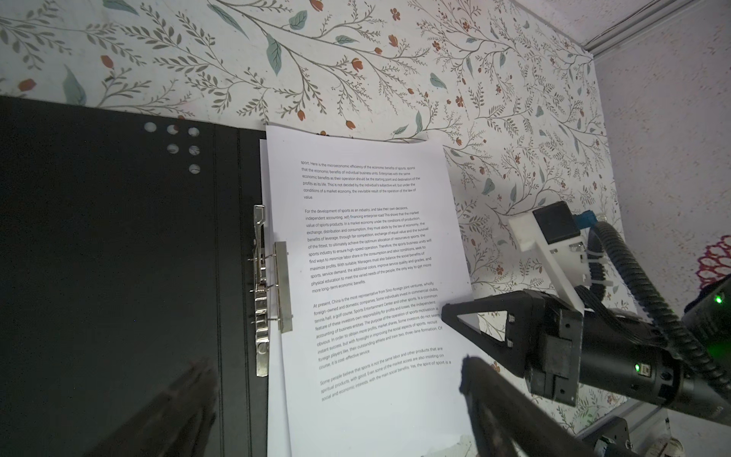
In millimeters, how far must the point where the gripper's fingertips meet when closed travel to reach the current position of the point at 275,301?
142

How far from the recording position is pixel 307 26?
279 mm

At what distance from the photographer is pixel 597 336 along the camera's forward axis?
19.8 centimetres

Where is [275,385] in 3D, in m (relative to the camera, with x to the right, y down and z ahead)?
(-0.058, 0.126, 0.216)

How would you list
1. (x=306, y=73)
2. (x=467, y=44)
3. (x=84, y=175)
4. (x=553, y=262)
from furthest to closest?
(x=467, y=44), (x=306, y=73), (x=553, y=262), (x=84, y=175)

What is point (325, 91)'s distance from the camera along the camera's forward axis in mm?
277

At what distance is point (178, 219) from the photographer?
7.90 inches

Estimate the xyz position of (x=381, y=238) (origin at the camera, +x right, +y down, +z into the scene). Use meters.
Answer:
(0.041, 0.013, 0.280)

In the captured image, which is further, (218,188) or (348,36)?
(348,36)

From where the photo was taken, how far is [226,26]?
24.1 centimetres

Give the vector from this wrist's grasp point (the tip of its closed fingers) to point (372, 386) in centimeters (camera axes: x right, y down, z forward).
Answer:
(2.9, 9.8, 16.1)

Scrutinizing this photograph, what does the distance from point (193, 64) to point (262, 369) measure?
0.828 ft

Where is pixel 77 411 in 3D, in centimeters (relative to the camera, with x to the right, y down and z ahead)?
(-17.1, 11.1, 16.3)

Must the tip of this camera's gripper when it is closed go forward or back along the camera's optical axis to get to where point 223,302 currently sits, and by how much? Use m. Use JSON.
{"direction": "forward", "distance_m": 0.113}

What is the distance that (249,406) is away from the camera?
20.5cm

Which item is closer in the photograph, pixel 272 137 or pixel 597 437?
pixel 272 137

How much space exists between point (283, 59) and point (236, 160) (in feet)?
0.380

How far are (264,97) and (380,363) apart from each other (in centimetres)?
27.3

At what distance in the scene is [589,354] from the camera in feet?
0.645

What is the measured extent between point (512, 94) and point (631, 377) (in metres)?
0.416

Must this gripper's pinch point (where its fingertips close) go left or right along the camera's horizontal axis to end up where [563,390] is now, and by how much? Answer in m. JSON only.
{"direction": "right", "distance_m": 0.163}

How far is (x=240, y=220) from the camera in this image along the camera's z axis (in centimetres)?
22.1

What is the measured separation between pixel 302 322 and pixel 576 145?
63.7 centimetres

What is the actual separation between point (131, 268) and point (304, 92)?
0.211 m

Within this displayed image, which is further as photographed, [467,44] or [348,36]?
[467,44]

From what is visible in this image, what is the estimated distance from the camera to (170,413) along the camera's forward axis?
0.225 feet

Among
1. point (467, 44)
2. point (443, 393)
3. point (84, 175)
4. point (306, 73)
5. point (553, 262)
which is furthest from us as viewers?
point (467, 44)
